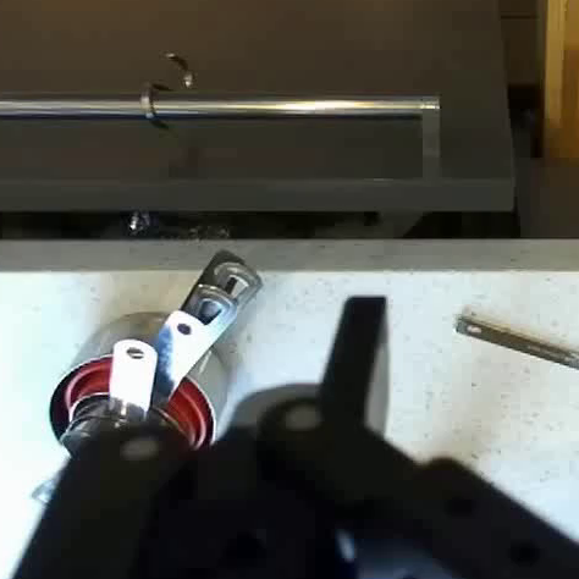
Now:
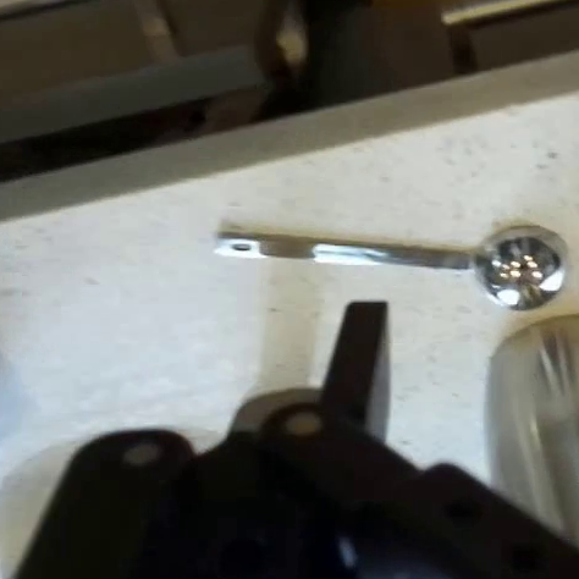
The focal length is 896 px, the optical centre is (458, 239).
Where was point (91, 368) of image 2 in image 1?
hidden
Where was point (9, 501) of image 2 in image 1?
hidden
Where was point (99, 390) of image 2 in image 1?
hidden
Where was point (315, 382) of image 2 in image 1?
[477, 450]
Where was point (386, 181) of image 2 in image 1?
out of view
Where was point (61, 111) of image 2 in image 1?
[357, 198]
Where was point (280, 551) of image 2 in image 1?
on the gripper
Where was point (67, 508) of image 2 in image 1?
on the gripper
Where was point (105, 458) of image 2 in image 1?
on the gripper
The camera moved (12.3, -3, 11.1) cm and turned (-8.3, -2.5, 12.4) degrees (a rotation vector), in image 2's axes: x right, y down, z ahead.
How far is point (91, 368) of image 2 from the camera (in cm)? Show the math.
In image 1: hidden, so can't triangulate
Depth: about 41.9 cm
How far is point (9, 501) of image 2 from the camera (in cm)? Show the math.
In image 1: hidden, so can't triangulate
Depth: about 47.3 cm
